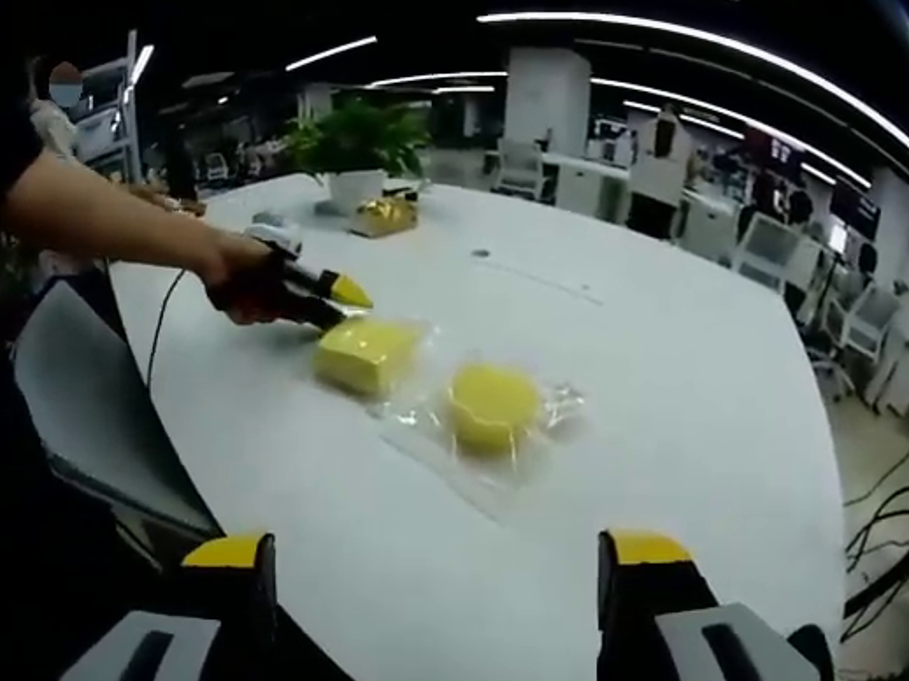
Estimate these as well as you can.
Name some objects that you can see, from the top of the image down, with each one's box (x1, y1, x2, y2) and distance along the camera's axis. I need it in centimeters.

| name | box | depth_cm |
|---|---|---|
| green potted plant | [288, 98, 428, 214] | 75.0 |
| white office chair | [491, 139, 544, 202] | 301.4 |
| white office chair | [205, 153, 230, 183] | 399.1 |
| yellow sponge block | [314, 318, 421, 397] | 34.7 |
| clear plastic bag | [377, 355, 584, 518] | 31.0 |
| yellow sponge block | [449, 363, 542, 456] | 30.0 |

